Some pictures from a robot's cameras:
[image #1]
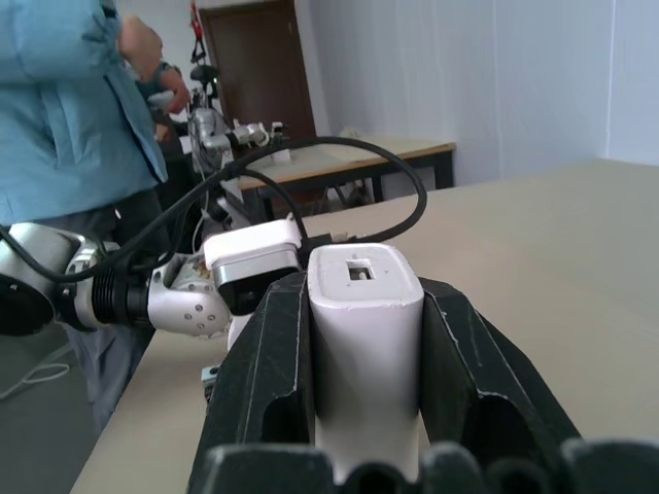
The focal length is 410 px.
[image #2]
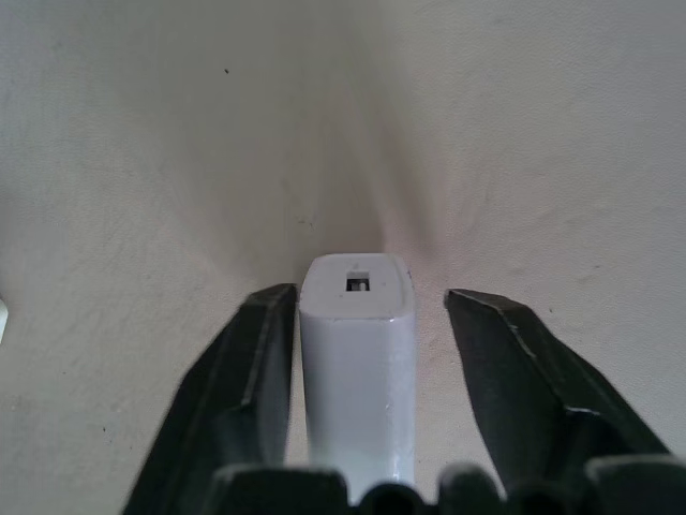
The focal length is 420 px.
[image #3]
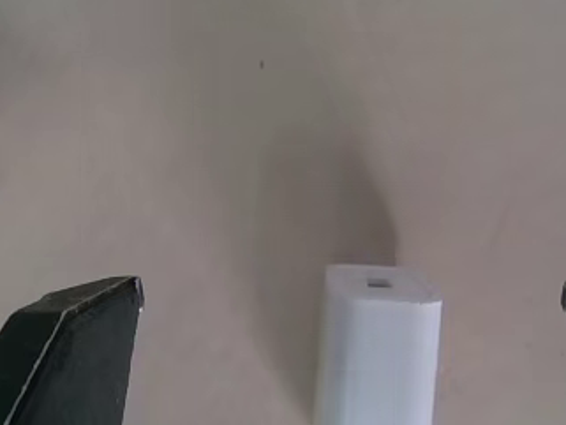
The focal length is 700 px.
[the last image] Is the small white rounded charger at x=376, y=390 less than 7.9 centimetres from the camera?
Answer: no
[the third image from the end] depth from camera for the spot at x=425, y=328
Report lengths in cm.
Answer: 7.7 centimetres
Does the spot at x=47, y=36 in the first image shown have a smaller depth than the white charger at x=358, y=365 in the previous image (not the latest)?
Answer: no
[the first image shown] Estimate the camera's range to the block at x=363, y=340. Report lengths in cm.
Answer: 7.5 centimetres
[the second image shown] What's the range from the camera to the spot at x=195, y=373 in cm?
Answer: 6.7 centimetres
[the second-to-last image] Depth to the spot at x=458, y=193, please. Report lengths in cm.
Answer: 10.6 centimetres
